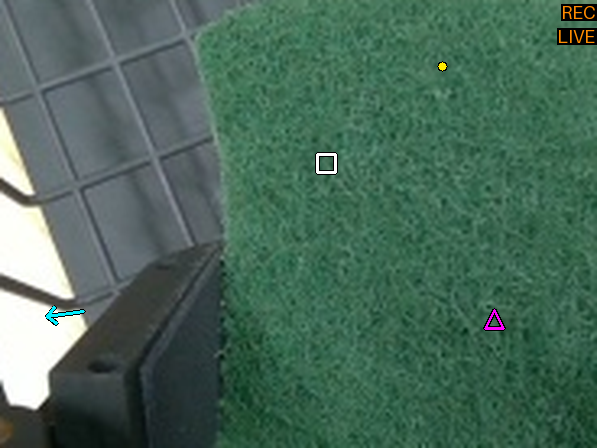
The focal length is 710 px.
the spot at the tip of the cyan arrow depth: 9 inches
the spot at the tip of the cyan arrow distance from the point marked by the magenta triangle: 7 inches
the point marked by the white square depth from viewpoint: 3 inches
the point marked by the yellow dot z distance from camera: 3 inches
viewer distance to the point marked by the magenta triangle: 3 inches
